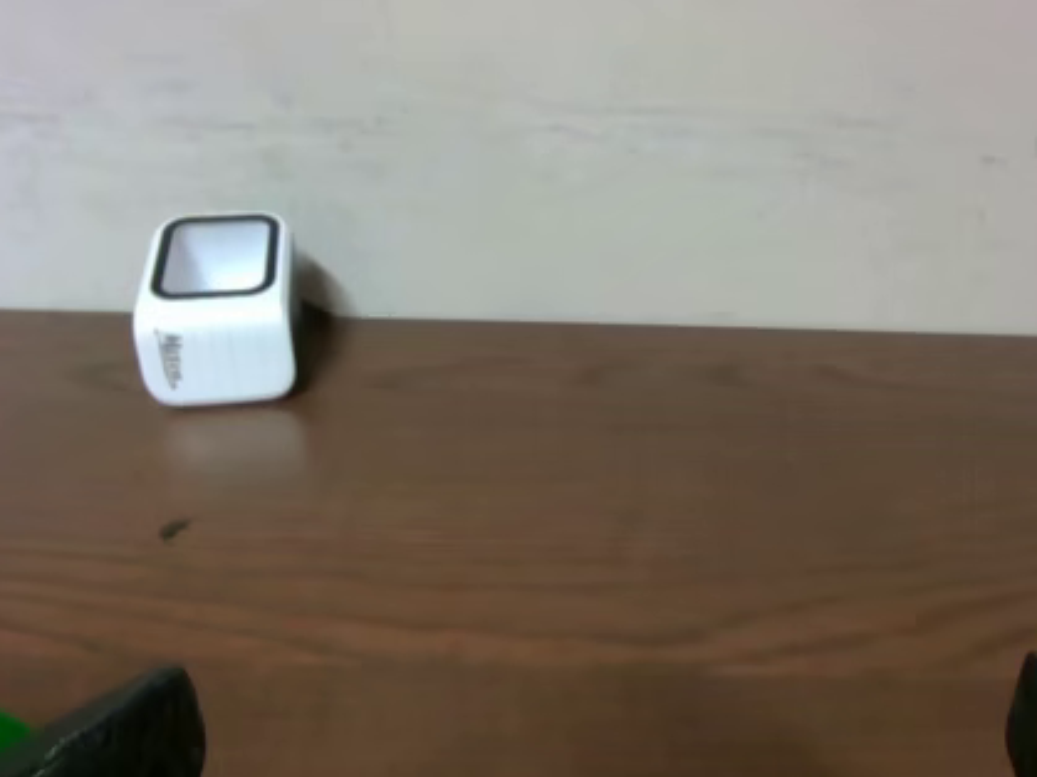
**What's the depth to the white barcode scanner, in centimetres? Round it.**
48

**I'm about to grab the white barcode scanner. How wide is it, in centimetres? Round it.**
9

